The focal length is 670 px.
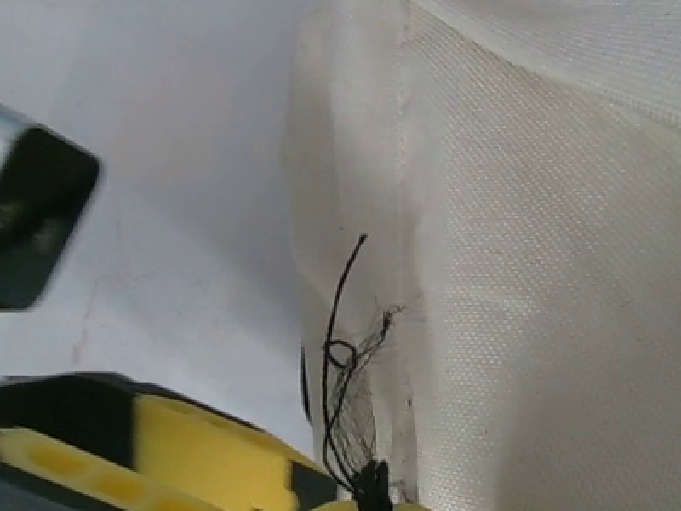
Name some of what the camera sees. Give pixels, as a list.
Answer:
- dark cord (349, 385)

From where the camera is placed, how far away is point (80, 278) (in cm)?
36.3

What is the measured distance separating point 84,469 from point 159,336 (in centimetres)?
21.4

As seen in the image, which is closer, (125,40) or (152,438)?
(152,438)

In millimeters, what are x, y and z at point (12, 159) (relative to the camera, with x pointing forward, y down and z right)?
(142, -20, -68)

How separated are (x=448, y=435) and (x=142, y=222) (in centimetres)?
19.4

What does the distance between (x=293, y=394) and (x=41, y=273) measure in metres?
0.138

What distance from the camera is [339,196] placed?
0.276 metres

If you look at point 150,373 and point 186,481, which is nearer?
point 186,481

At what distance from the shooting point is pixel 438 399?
23.9cm

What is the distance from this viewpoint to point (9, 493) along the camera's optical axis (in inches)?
3.99

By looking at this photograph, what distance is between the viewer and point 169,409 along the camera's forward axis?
18.6cm

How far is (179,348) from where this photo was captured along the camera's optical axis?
319 mm

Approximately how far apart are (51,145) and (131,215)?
0.200m

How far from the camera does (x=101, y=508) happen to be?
4.02 inches

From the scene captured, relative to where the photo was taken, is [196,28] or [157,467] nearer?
[157,467]

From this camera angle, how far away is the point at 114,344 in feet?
1.124

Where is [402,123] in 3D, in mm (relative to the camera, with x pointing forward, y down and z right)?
(266, -52, 25)
